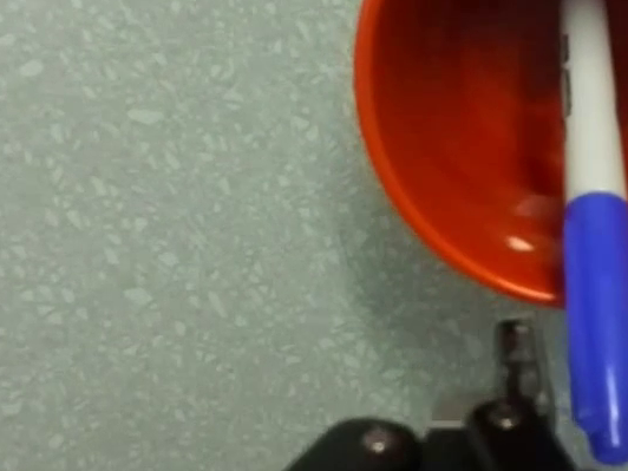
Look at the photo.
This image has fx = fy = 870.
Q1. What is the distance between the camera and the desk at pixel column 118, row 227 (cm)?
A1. 28.6 cm

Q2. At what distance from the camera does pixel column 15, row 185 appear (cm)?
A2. 29.0 cm

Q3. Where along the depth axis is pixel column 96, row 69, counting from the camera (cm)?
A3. 27.2 cm

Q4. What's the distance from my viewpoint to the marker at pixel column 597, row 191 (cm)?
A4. 16.2 cm

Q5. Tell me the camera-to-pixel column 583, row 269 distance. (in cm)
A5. 15.3 cm

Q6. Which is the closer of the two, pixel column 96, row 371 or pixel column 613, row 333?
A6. Pixel column 613, row 333

